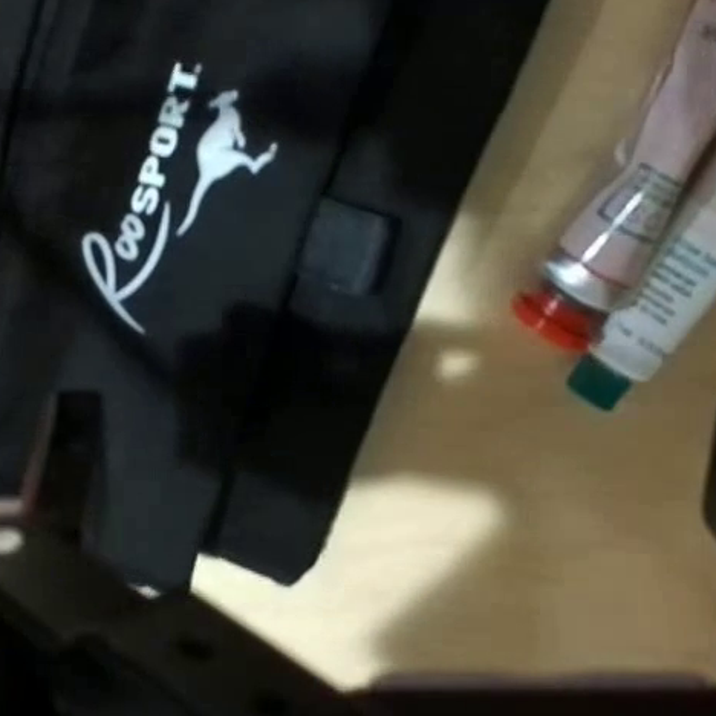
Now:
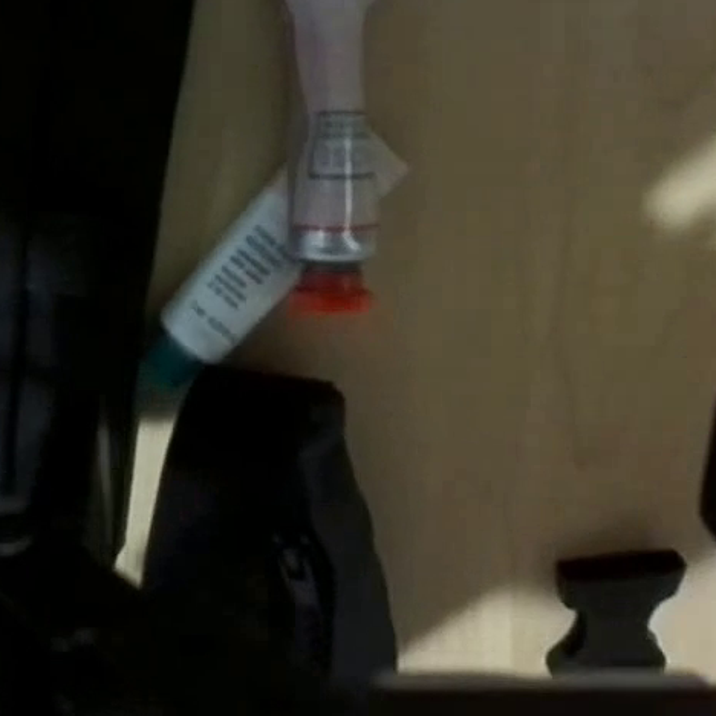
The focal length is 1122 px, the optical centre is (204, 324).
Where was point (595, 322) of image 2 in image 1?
out of view
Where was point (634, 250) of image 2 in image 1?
out of view
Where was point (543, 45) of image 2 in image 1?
out of view
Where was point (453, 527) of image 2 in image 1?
out of view
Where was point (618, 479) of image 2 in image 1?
out of view
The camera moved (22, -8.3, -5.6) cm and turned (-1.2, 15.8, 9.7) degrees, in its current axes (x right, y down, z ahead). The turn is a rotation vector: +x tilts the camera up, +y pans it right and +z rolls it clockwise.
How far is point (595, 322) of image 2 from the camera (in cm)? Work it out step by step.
Same point in image 1: out of view, so can't triangulate
Depth ≈ 27.7 cm
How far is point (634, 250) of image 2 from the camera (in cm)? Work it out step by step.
Same point in image 1: out of view, so can't triangulate
Depth ≈ 27.1 cm
